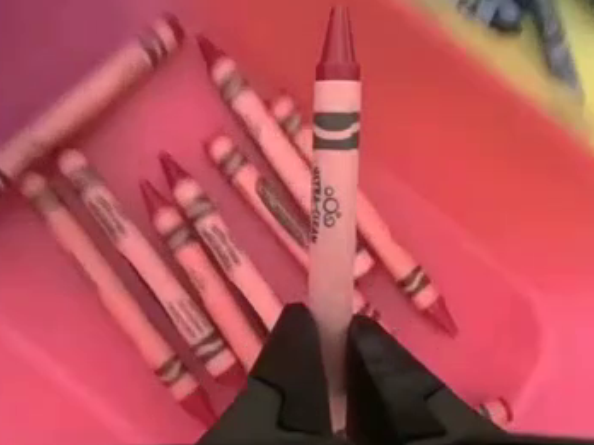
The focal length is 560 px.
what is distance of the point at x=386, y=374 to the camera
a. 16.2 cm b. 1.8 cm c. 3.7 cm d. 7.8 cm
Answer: d.
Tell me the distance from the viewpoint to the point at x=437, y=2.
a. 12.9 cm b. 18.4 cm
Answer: b.
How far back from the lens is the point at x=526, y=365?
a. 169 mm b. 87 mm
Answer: a.
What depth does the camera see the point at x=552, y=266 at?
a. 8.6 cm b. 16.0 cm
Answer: b.
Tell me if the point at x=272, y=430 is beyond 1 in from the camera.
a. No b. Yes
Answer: b.
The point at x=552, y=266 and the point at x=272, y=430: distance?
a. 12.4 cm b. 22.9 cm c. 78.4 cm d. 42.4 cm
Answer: a.
